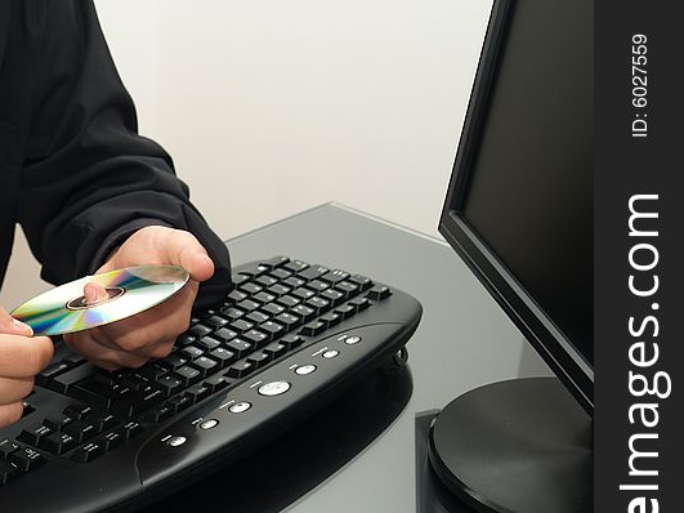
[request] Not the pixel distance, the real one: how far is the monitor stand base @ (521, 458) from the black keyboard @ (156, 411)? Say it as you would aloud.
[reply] Twenty-four centimetres.
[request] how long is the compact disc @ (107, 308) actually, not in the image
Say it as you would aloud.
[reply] Twelve centimetres.
